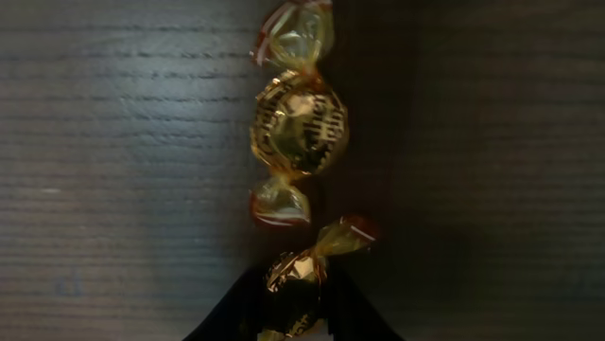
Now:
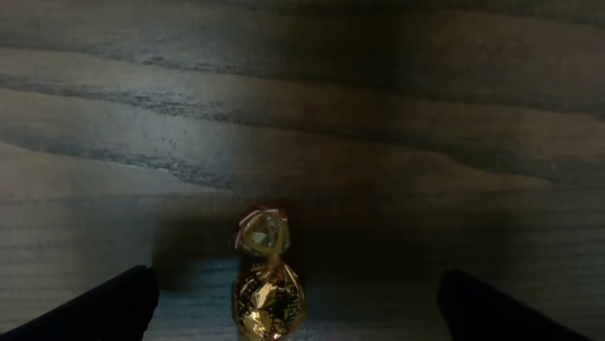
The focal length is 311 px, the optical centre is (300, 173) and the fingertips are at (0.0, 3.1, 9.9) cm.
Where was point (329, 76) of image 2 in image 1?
out of view
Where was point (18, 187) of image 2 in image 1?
out of view
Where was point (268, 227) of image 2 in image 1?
[302, 30]
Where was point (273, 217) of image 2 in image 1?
[309, 13]
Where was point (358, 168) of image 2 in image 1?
out of view
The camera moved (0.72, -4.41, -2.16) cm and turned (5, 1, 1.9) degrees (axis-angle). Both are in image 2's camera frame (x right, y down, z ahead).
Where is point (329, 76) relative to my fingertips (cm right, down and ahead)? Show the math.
Same point in image 1: out of view, so can't triangulate
Estimated depth ≈ 9.2 cm
Right of the camera = (x - centre x) * depth / focal length = (329 - 300) * 9.2 / 311 = 0.9 cm
Down from the camera = (y - centre y) * depth / focal length = (76 - 173) * 9.2 / 311 = -2.9 cm
From the fingertips = (right, down, depth) - fingertips = (0.9, -2.9, 9.2) - (0.0, 3.1, 9.9) = (0.9, -6.0, -0.7) cm
Would the fingertips close on that exact spot? no
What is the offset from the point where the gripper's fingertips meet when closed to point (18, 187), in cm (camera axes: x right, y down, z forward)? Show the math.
Same point in image 1: out of view, so can't triangulate
Estimated depth ≈ 9.5 cm
Right of the camera ≈ -8.8 cm
Down from the camera ≈ 0.4 cm
From the fingertips = (right, down, depth) - fingertips = (-8.8, 0.4, 9.5) - (0.0, 3.1, 9.9) = (-8.8, -2.7, -0.4) cm
Would the fingertips close on that exact spot? no
